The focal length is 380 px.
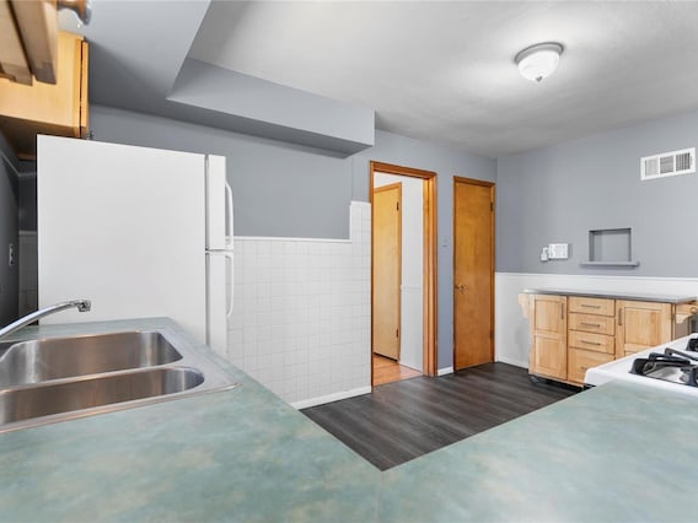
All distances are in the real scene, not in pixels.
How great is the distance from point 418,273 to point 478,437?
356cm

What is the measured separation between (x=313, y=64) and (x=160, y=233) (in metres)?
1.42

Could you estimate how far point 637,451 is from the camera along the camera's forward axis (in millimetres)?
615

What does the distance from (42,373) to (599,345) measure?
3831 mm

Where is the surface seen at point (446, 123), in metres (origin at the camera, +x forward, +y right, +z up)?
(3.42, 0.87, 1.23)

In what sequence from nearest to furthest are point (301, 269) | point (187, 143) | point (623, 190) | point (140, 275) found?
1. point (140, 275)
2. point (187, 143)
3. point (301, 269)
4. point (623, 190)

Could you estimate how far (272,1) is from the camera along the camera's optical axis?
179cm

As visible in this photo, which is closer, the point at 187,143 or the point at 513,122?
the point at 187,143

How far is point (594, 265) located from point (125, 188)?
13.2 feet

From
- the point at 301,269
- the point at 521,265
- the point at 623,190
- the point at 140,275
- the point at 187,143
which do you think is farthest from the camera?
the point at 521,265

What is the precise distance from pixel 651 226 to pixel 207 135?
3.77m

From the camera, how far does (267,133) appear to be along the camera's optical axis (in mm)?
2766

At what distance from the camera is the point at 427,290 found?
3.98m

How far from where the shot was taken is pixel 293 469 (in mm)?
530

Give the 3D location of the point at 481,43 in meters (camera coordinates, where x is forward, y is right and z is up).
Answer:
(2.19, 0.75, 1.24)

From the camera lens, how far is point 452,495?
1.54ft

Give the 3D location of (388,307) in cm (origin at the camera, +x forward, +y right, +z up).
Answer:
(455, 47, -55)

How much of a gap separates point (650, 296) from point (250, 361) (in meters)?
3.17

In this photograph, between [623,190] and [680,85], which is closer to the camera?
[680,85]

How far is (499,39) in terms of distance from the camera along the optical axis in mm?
2155

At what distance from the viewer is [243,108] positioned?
2455 millimetres

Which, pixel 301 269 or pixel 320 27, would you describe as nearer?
pixel 320 27

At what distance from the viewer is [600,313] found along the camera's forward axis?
3.32 meters
